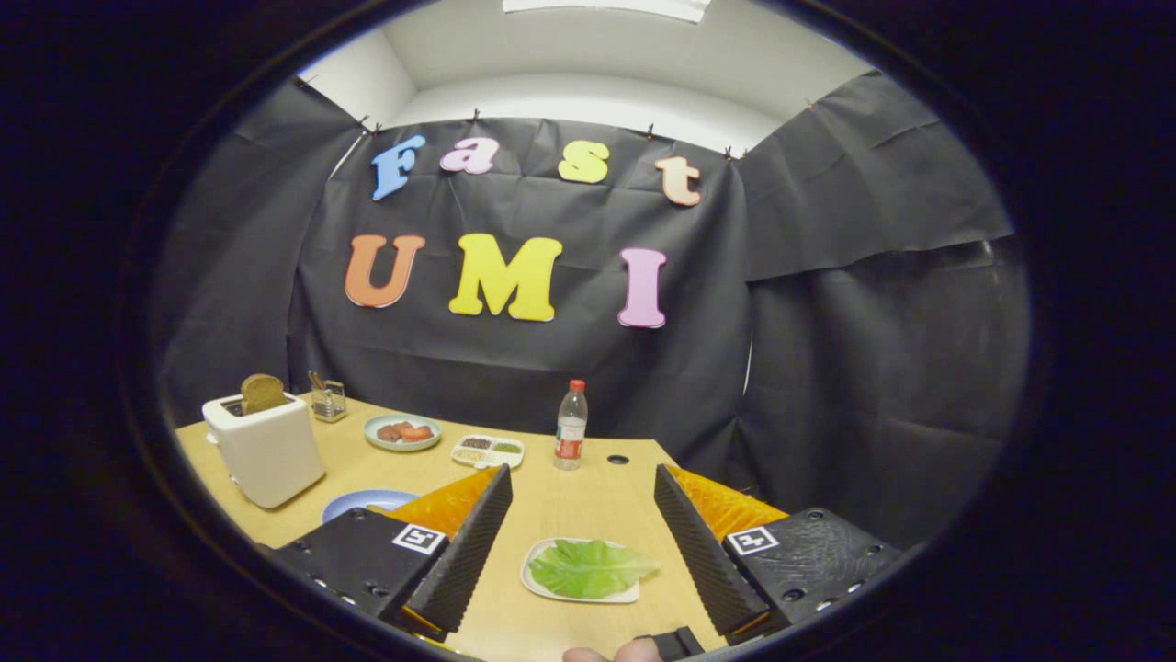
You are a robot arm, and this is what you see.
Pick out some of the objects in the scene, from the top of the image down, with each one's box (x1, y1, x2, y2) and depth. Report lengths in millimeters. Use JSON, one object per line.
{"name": "colorful foam letter", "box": [372, 134, 425, 200], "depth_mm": 786}
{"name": "colorful foam letter", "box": [440, 137, 500, 175], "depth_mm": 872}
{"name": "colorful foam letter", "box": [558, 140, 609, 183], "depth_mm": 949}
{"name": "colorful foam letter", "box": [654, 156, 701, 206], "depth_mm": 995}
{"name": "colorful foam letter", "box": [449, 234, 562, 322], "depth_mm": 925}
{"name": "colorful foam letter", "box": [345, 234, 425, 308], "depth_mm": 790}
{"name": "colorful foam letter", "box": [617, 247, 666, 328], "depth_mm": 971}
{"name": "clear plastic bottle", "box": [554, 380, 587, 470], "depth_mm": 586}
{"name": "white divided tray", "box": [450, 435, 525, 469], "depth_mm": 554}

